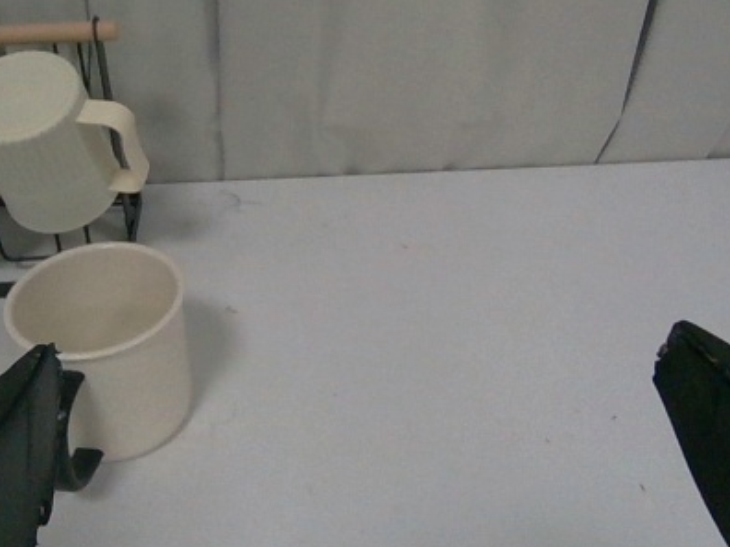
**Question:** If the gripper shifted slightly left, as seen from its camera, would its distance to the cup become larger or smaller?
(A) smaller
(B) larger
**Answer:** (A)

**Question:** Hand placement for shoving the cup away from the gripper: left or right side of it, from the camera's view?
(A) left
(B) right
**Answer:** (B)

